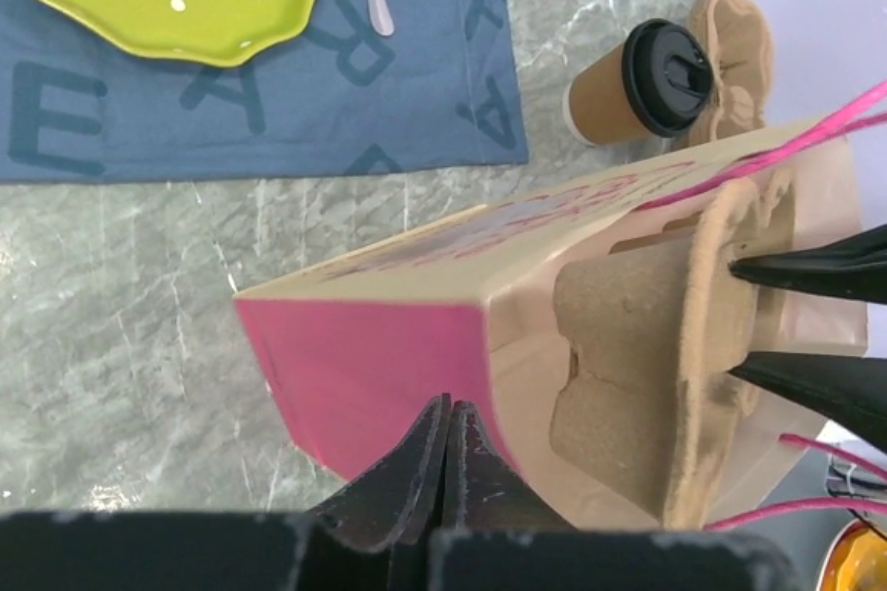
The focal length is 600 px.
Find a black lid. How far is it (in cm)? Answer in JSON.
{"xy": [666, 63], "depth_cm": 45.3}
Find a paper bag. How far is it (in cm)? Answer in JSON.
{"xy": [567, 309], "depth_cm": 16.4}
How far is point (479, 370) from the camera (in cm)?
15.5
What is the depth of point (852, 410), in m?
0.19
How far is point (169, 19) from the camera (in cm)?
34.7
